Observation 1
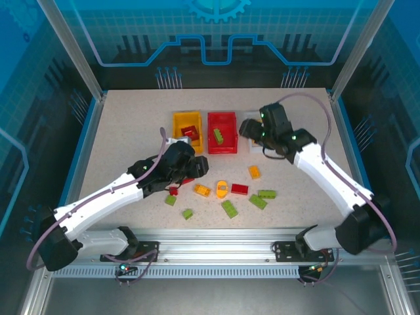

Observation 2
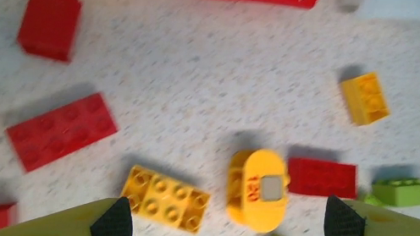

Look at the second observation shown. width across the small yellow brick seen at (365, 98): 4 cm
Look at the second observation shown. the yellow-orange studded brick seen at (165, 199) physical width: 3 cm
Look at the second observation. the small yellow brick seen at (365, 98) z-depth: 33 cm
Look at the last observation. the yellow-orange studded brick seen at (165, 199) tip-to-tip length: 6 cm
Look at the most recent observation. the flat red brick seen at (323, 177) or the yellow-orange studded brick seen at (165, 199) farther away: the flat red brick
